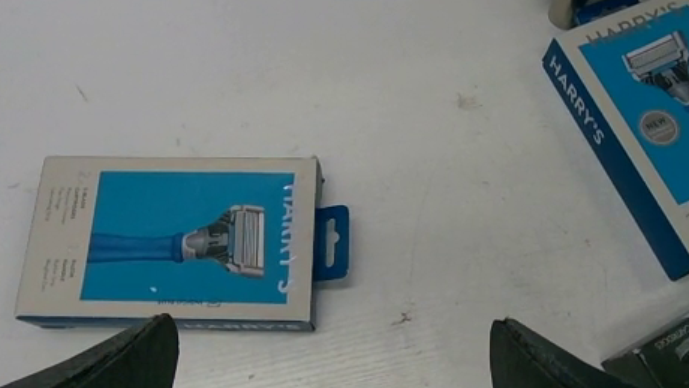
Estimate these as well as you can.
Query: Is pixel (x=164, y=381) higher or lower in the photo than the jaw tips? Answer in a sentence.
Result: Pixel (x=164, y=381) is lower in the photo.
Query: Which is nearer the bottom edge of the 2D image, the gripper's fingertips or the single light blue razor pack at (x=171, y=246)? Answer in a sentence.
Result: The gripper's fingertips are closer to the bottom edge than the single light blue razor pack at (x=171, y=246).
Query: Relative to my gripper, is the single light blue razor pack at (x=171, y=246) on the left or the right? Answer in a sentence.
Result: To reach the single light blue razor pack at (x=171, y=246), the hand has to go left.
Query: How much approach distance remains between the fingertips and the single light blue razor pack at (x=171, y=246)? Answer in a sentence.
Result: To be level with the single light blue razor pack at (x=171, y=246), the gripper must still advance 16.4cm.
